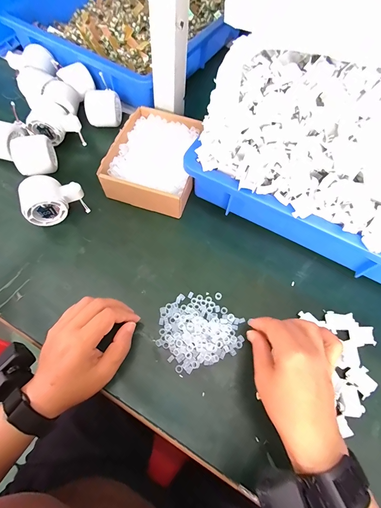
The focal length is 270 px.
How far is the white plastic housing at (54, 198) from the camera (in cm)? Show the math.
Opposite edges: (20, 209), (90, 209)
True size ~ 10.4 cm
Apparent size = 90 - 20 = 70 px
Distance = focal length * true size / apparent size = 270 * 10.4 / 70 = 40.1 cm
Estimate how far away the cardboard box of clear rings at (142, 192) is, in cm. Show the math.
Opposite edges: (164, 111), (136, 207)
True size ~ 16.8 cm
Apparent size = sqrt((164 - 136)**2 + (207 - 111)**2) = 100 px
Distance = focal length * true size / apparent size = 270 * 16.8 / 100 = 45.4 cm
